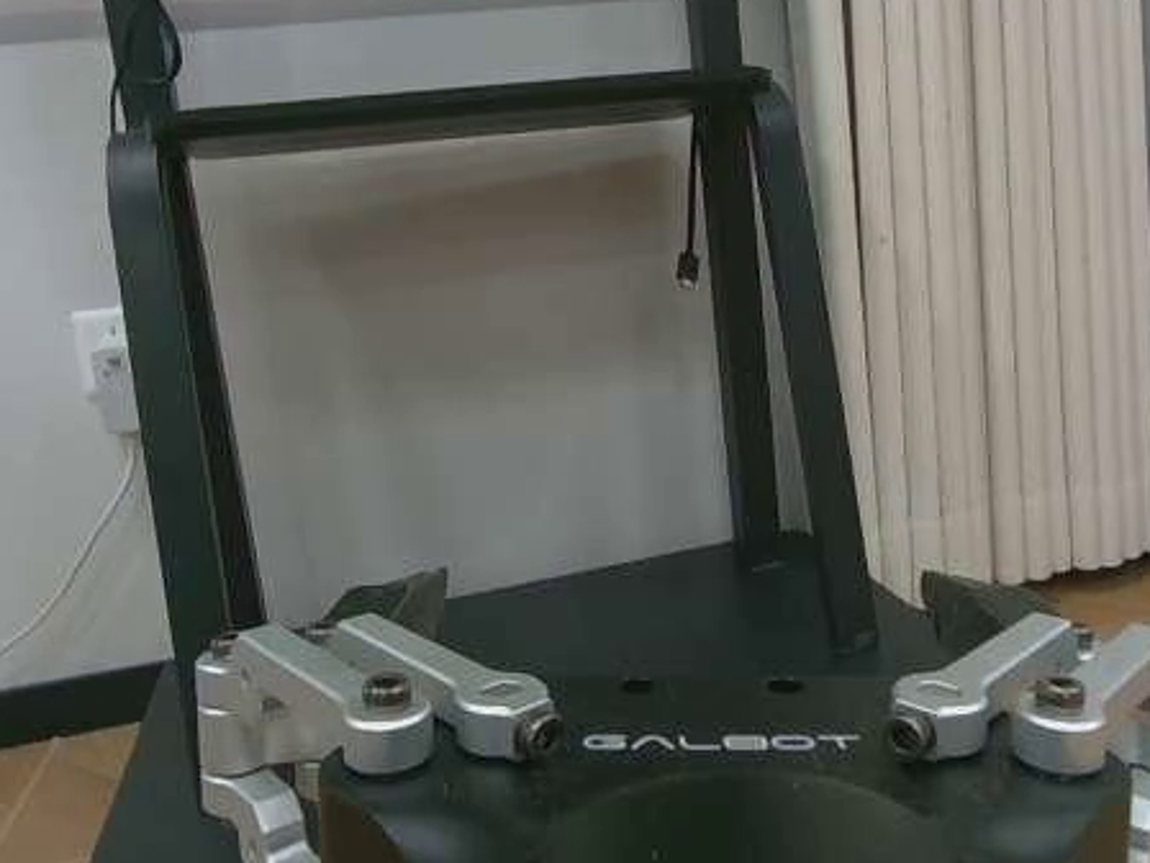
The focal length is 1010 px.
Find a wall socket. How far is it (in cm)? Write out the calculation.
Pixel: (98, 327)
Endpoints: (95, 311), (115, 433)
Span in pixels = √((115 − 95)² + (433 − 311)²) = 124 px
True span ≈ 12.1 cm
Depth = focal length × true span ÷ span in pixels = 1010 × 12.1 ÷ 124 = 98.6 cm
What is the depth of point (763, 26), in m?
1.09
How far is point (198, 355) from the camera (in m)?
0.88
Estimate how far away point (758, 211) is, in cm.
102.0
